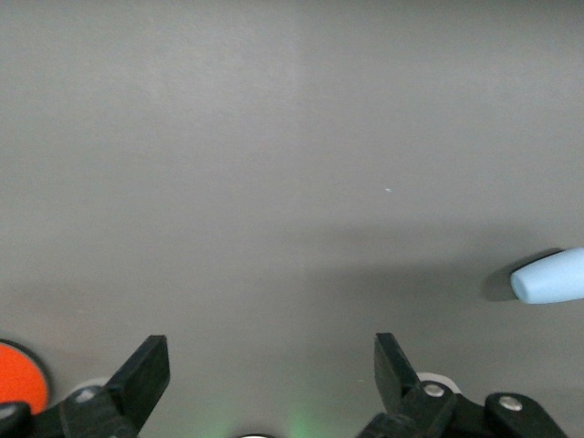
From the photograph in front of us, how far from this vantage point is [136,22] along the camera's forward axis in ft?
1.600

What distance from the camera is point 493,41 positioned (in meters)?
0.507

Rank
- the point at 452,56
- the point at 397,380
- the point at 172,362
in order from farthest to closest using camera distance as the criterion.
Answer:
the point at 172,362 > the point at 452,56 > the point at 397,380

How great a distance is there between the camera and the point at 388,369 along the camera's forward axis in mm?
127

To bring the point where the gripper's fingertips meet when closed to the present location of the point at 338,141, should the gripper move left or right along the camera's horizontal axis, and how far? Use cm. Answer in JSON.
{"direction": "right", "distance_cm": 7.6}

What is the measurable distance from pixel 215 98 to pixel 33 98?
0.860 feet

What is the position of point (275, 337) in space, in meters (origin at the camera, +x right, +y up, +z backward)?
(-0.034, -0.195, -0.605)

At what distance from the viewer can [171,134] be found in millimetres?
524

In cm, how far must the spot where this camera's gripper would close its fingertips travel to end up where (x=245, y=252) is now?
41.0

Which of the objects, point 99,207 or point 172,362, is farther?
point 172,362

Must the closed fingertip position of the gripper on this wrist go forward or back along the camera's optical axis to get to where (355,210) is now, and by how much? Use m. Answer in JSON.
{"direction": "forward", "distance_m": 0.395}

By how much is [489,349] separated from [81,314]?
705 millimetres

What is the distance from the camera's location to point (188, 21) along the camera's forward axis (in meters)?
0.489

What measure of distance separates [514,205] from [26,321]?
0.822 m

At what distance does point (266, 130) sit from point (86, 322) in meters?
0.436

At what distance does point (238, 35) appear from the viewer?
0.495 meters

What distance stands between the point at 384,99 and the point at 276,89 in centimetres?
16.1

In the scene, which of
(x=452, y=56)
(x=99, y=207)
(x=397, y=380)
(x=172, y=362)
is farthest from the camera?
(x=172, y=362)

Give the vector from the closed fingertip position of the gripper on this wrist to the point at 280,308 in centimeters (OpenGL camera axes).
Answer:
(-1.4, -8.2, -42.9)

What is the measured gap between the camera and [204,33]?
49.3cm

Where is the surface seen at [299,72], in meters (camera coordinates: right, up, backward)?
(0.007, 0.217, -0.509)

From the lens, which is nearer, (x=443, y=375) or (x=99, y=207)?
(x=99, y=207)

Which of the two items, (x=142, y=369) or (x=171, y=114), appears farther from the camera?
(x=171, y=114)

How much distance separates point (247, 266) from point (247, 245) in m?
0.037

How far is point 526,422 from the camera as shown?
3.53 inches

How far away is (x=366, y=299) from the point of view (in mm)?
594

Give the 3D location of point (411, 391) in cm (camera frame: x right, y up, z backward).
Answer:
(3.6, -5.2, -10.8)
